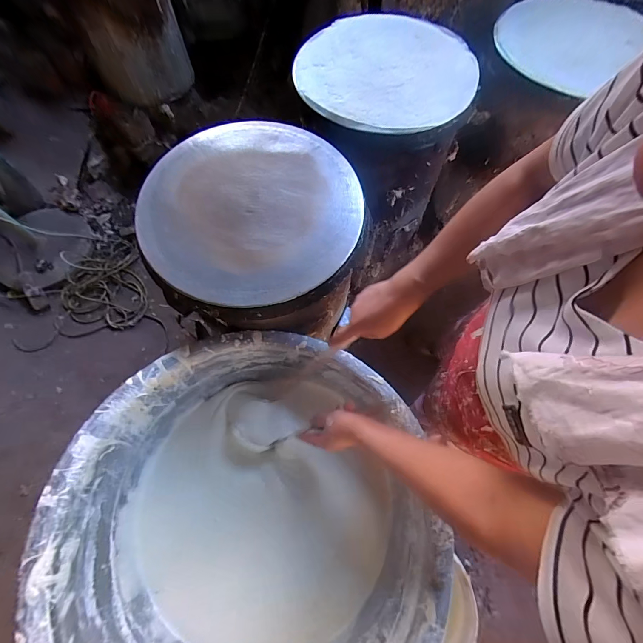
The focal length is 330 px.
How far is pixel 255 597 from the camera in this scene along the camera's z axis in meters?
0.55

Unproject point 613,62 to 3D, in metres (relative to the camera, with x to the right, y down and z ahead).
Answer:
(0.595, -0.527, 0.662)

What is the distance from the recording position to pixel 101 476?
50.0 cm

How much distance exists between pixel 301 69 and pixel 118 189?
1.23 m

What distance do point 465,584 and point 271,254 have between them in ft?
2.58

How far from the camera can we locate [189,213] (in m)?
0.52

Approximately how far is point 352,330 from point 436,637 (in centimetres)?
40.1

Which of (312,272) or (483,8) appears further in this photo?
(483,8)

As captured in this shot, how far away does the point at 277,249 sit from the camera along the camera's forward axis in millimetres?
508

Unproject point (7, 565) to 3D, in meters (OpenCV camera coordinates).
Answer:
(-0.984, 0.765, 1.018)

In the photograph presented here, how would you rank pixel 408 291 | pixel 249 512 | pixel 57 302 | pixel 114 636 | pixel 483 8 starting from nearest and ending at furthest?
pixel 408 291 → pixel 114 636 → pixel 249 512 → pixel 483 8 → pixel 57 302

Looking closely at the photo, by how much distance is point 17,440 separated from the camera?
1.16 metres

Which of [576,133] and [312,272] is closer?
[576,133]

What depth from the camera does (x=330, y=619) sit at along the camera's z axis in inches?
20.68

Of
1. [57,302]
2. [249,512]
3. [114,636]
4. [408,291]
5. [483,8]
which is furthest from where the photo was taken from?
[57,302]

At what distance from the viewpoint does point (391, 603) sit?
48.6 centimetres

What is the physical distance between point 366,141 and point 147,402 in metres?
0.60

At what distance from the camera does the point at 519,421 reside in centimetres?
24.8

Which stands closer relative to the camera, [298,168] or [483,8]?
[298,168]

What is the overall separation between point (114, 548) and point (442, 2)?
4.406ft

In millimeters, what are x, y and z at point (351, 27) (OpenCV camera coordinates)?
(64, -642, 708)

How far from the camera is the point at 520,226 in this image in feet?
0.87

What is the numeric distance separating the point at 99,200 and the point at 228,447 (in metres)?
1.44
